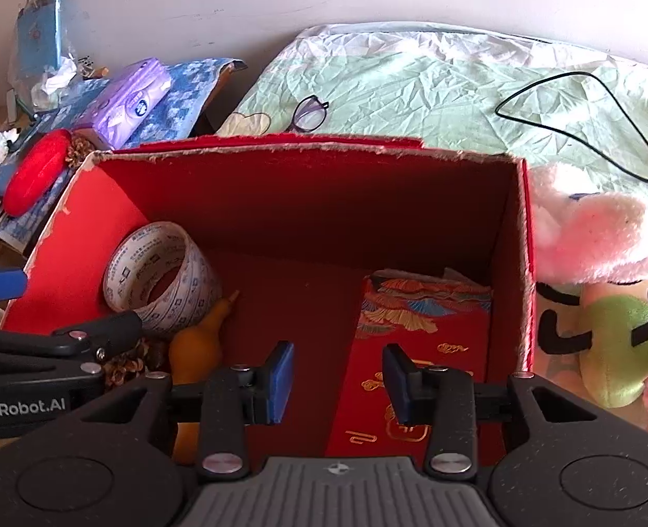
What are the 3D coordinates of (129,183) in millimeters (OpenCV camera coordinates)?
(-155, -62, 276)

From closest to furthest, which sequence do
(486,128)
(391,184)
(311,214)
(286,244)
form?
(391,184) < (311,214) < (286,244) < (486,128)

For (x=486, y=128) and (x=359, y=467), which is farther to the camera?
(x=486, y=128)

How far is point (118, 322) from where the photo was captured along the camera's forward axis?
15.6 centimetres

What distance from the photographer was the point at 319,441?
0.241 m

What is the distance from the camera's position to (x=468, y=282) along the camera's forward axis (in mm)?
231

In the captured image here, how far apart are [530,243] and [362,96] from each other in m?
0.330

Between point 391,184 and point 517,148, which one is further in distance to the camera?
point 517,148

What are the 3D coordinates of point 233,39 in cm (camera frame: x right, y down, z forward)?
(-16.9, -40.8, 61.6)

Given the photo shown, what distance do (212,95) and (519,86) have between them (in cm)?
43.4

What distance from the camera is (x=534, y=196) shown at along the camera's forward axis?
0.191m

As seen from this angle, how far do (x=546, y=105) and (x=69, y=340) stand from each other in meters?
0.459

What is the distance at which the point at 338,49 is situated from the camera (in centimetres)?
48.3

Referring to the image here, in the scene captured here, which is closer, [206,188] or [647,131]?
[206,188]

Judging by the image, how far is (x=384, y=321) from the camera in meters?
0.232

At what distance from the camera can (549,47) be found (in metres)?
0.388

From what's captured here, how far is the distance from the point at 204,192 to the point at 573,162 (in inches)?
13.01

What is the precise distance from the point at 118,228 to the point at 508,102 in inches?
16.11

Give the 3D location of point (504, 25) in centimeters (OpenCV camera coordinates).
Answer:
(24.9, -33.1, 42.4)

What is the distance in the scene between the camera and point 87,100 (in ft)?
2.206

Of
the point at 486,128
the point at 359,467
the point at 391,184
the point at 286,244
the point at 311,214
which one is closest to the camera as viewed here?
the point at 359,467

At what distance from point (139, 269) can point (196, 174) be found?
0.124m

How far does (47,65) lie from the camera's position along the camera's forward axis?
2.101 feet
